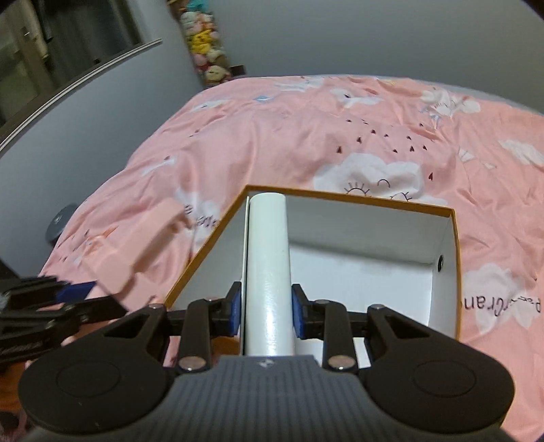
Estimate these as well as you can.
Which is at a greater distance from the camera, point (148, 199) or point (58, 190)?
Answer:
point (58, 190)
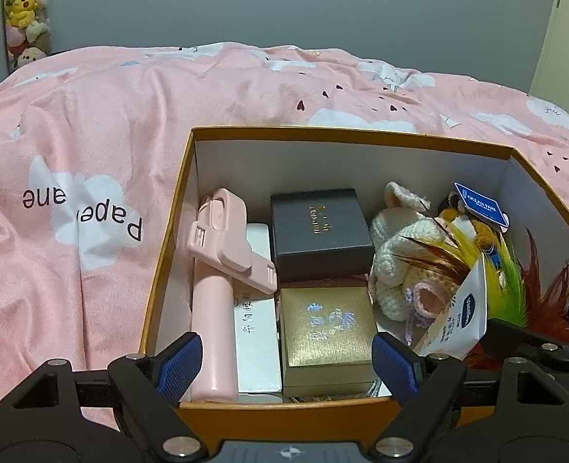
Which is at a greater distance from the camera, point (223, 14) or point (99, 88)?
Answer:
point (223, 14)
